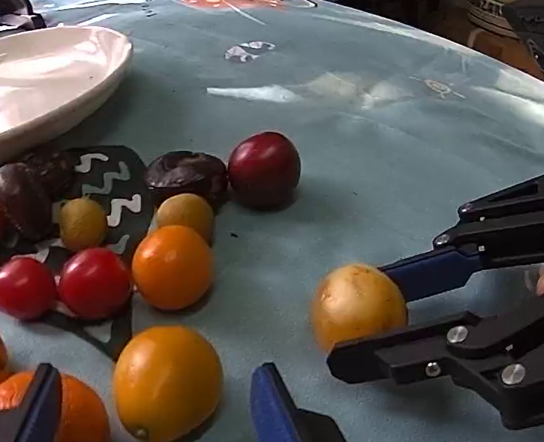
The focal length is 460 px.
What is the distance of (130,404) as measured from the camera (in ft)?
0.43

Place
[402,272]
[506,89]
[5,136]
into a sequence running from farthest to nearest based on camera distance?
[506,89]
[5,136]
[402,272]

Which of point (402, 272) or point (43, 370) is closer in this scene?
point (43, 370)

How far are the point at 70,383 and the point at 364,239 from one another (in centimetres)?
15.8

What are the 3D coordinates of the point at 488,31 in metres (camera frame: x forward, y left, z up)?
(1.229, -0.699, 0.573)

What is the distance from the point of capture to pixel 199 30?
445mm

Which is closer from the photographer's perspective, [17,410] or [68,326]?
[17,410]

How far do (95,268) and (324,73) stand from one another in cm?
27.6

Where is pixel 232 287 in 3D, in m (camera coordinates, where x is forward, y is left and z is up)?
(0.208, 0.017, -0.030)

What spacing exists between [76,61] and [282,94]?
0.20 meters

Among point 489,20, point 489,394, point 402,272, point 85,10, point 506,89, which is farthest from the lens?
point 489,20

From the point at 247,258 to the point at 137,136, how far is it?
0.444 ft

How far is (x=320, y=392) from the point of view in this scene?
0.17 m

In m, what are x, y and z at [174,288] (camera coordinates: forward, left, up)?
(0.181, 0.039, -0.027)

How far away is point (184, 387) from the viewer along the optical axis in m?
0.14

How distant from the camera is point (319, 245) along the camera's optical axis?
23.1 centimetres

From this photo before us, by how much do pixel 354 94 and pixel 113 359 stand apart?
0.27 metres

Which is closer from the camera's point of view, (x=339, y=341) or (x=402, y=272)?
(x=339, y=341)

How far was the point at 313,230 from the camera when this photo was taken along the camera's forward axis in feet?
0.79

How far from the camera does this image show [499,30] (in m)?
1.20

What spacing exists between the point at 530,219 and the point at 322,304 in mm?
93

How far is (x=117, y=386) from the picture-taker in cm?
13.7

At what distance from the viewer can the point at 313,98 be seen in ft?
1.14
